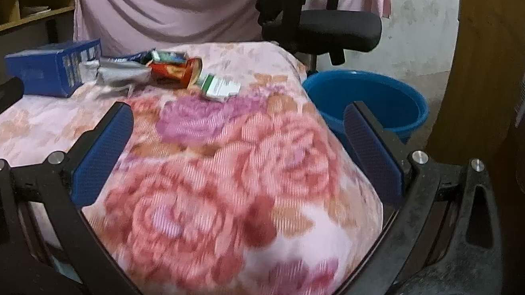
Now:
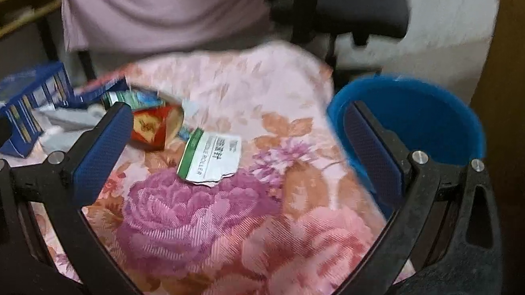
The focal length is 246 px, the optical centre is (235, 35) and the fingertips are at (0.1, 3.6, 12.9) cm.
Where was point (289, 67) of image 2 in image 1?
[273, 52]
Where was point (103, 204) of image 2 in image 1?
[144, 112]
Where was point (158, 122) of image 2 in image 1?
[185, 69]
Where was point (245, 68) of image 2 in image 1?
[243, 51]
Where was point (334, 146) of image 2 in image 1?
[302, 91]
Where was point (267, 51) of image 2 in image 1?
[259, 43]
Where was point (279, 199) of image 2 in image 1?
[265, 106]
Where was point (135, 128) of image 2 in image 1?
[168, 72]
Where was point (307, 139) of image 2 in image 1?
[283, 83]
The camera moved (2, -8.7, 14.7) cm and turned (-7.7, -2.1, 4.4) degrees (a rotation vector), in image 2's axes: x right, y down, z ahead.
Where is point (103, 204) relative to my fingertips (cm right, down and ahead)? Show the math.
Match in image 1: (144, 112)
Lens distortion: too large to triangulate
Estimated depth ≈ 16.3 cm
Right of the camera ≈ -12.3 cm
Down from the camera ≈ 15.7 cm
From the fingertips = (right, down, depth) − fingertips = (-12.3, 15.7, 16.3) − (0.1, 3.6, 12.9) = (-12.4, 12.1, 3.4) cm
Between the fingers? no
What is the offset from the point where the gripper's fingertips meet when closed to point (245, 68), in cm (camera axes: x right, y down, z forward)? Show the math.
Match in image 1: (243, 51)
Lens distortion: small
Without the rotation = (243, 51) rotated by (7.7, 2.1, -4.4) degrees = (252, 17)
Parallax in y = 17 − 68 = -51 px
Pixels from centre = 17 − 35 = -18 px
Depth = (focal length × move down − pixels from centre × move ahead) / parallax = (246 × (-8.7) − (-18) × 14.7) / (-51) = (-2140.2 − (-264.6)) / (-51) = -1875.6 / (-51) = 36.8 cm
Right of the camera = (x − centre x) × depth / focal length = (245 − 235) × 36.8 / 246 = 1.5 cm
Down from the camera = (y − centre y) × depth / focal length = (68 − 35) × 36.8 / 246 = 4.9 cm
From the fingertips = (right, down, depth) − fingertips = (1.5, 4.9, 36.8) − (0.1, 3.6, 12.9) = (1.4, 1.3, 23.9) cm
Between the fingers? no
